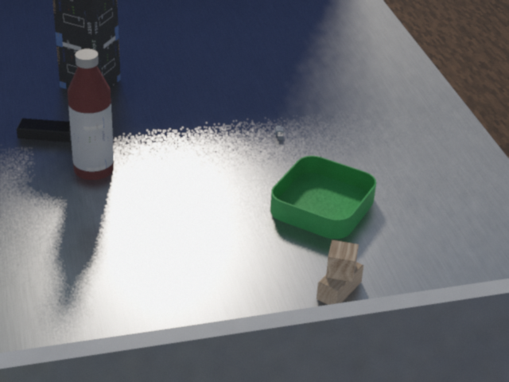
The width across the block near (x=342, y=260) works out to 0.1 feet.
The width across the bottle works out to 0.2 feet.
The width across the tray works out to 0.4 feet.
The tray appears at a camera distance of 4.7 feet.
